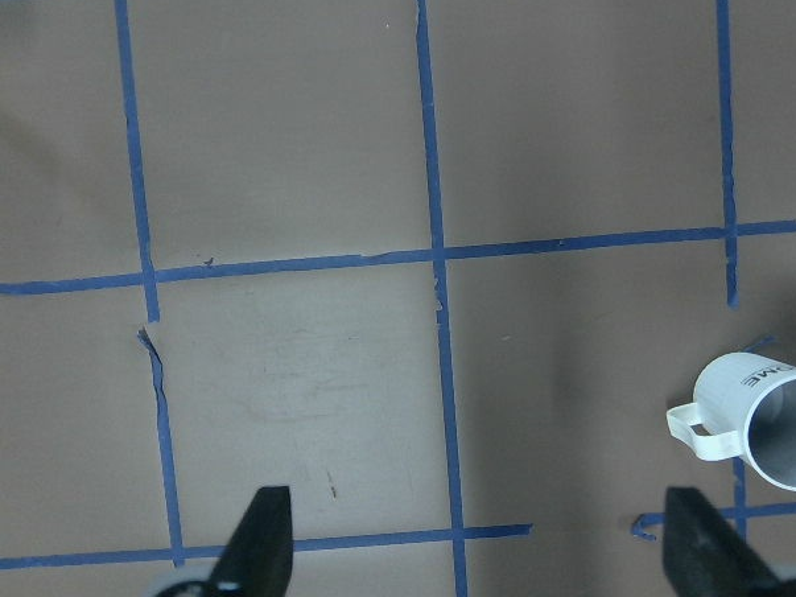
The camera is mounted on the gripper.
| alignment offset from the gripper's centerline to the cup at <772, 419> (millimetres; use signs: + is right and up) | [272, -95] |
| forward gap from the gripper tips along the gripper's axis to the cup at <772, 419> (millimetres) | 340 |
